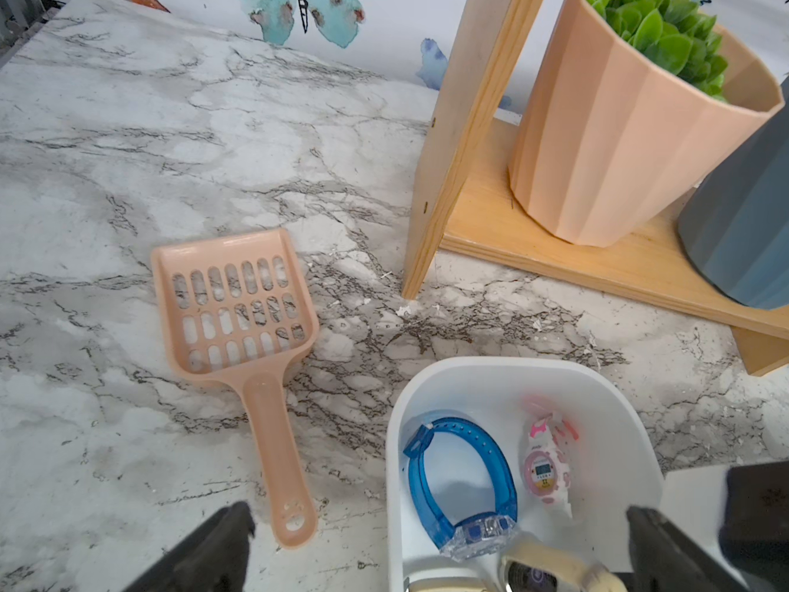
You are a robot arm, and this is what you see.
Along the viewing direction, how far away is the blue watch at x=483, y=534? 8.5 inches
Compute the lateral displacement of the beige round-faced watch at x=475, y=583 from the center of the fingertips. 0.9 inches right
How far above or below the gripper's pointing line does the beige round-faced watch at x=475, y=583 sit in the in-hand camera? 5.5 inches down
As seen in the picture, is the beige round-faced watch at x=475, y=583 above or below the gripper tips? below
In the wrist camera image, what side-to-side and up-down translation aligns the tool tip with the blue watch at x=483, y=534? 1.0 inches right / 4.5 inches down
